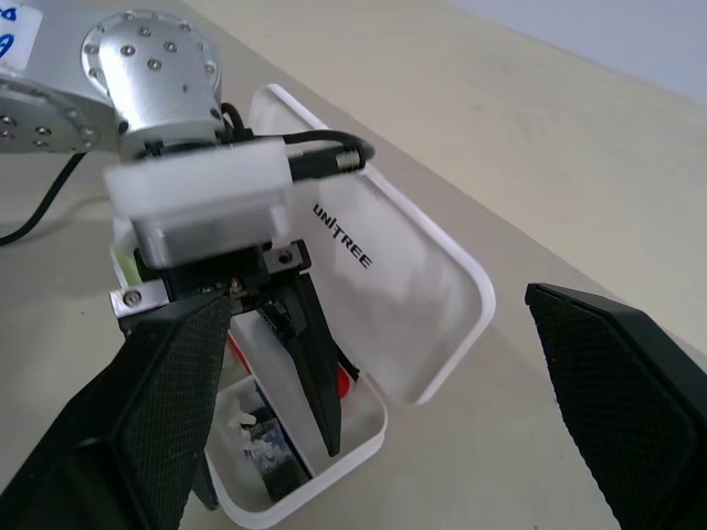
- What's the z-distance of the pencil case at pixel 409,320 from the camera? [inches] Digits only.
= 7.9
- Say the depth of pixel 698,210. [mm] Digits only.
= 366
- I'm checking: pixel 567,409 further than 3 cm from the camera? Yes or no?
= Yes.
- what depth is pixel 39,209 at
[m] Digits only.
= 0.293
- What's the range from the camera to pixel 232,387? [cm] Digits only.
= 23.8
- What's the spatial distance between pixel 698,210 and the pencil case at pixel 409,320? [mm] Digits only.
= 325
